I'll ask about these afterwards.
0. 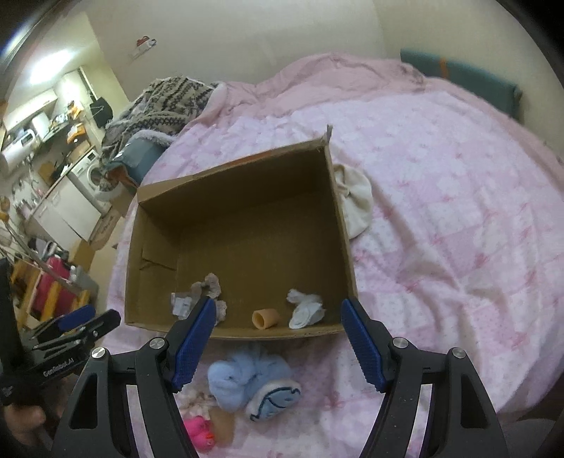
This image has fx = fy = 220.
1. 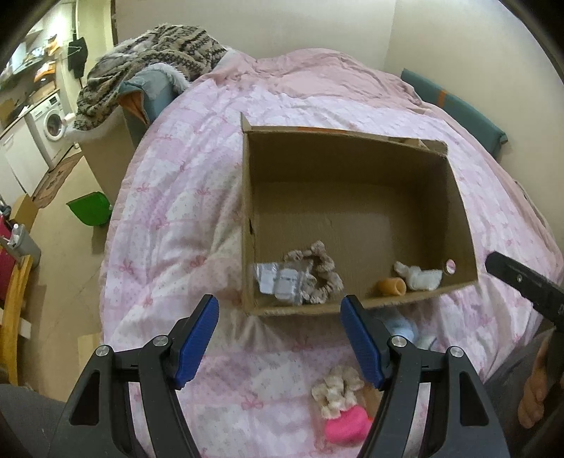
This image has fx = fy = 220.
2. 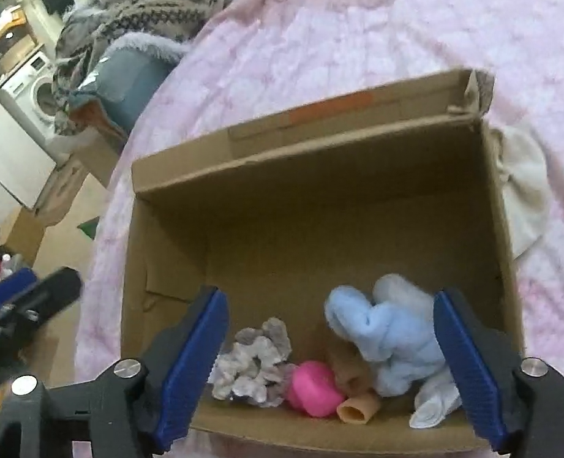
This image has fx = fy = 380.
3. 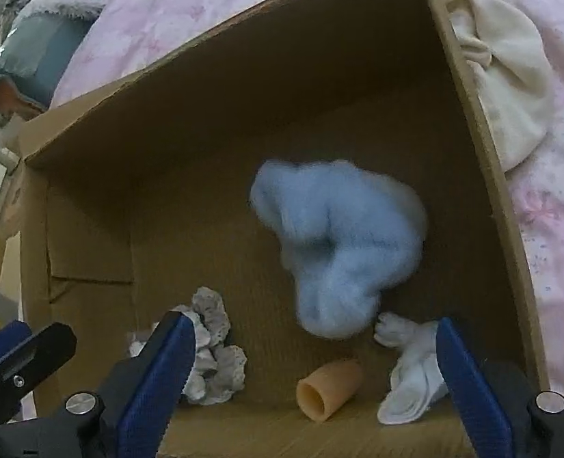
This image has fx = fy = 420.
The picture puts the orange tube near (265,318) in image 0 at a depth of 23 centimetres.
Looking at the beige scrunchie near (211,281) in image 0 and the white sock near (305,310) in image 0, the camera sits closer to the white sock.
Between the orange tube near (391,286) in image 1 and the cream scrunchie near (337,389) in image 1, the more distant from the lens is the orange tube.
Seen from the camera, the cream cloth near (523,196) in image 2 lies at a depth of 28 centimetres.
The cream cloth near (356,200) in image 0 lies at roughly 33 centimetres from the camera.
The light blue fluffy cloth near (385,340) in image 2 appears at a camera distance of 22 centimetres.
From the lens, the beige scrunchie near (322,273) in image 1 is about 27 centimetres away.
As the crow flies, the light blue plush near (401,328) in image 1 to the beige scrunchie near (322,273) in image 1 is 12 centimetres.
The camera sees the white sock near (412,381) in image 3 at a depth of 16 centimetres.
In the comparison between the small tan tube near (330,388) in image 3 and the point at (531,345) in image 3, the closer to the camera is the point at (531,345) in image 3.
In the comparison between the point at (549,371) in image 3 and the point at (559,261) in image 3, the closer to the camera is the point at (549,371) in image 3.
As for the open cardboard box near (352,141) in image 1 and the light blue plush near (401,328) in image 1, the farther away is the open cardboard box.
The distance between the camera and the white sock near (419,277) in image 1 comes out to 25 centimetres.
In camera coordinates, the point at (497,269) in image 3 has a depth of 19 centimetres.
